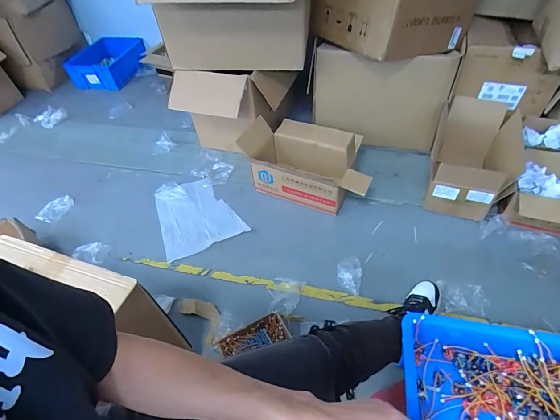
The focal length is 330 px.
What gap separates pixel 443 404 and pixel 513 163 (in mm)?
1194

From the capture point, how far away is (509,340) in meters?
0.472

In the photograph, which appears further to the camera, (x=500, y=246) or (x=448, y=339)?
(x=500, y=246)

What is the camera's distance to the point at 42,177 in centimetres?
172.5

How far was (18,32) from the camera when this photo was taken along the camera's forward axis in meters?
1.849

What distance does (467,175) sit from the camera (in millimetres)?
1087

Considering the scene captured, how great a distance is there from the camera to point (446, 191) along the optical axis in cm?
117.4

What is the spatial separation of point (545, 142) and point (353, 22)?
32.88 inches

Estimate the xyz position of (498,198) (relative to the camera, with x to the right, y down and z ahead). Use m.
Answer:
(0.763, -0.041, 1.135)

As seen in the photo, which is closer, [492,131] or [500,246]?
[500,246]

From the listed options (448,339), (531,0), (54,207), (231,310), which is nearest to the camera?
(448,339)

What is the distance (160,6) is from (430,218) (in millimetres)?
1243

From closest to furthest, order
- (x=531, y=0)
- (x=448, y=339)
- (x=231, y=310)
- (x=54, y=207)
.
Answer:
(x=448, y=339) < (x=231, y=310) < (x=531, y=0) < (x=54, y=207)

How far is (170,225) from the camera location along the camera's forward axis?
1.374 meters

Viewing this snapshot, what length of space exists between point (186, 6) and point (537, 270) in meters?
1.478

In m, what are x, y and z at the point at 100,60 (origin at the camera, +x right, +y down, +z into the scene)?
(-1.183, -0.986, 2.144)

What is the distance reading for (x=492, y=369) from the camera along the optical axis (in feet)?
1.591

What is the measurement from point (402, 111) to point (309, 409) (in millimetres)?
1349

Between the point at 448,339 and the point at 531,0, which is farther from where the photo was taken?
the point at 531,0

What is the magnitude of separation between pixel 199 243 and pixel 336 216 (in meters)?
0.563

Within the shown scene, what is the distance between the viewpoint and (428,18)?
113.7 cm

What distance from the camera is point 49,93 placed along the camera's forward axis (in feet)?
6.458

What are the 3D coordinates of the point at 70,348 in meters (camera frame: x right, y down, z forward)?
(-0.181, 0.120, 0.281)
